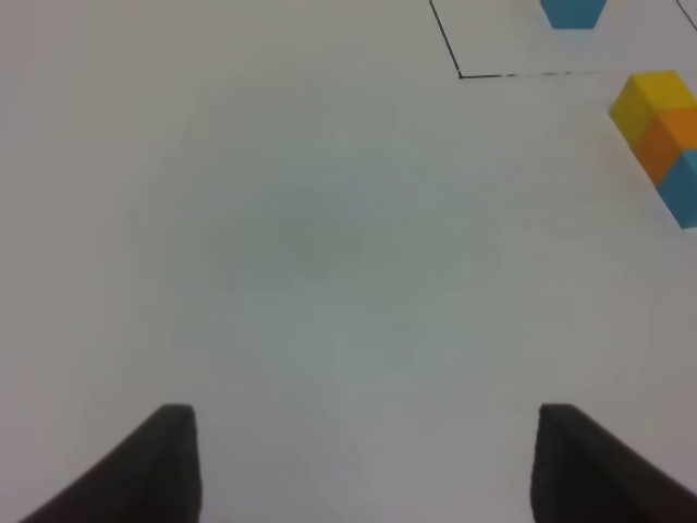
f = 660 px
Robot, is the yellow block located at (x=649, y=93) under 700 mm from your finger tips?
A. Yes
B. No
A. Yes
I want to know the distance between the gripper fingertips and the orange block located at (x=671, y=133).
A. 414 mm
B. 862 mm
A. 414 mm
